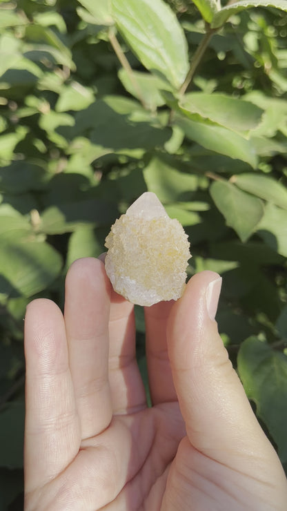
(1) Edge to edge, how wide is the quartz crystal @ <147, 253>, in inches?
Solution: 1.0 inches
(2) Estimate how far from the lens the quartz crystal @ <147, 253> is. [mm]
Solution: 209 millimeters
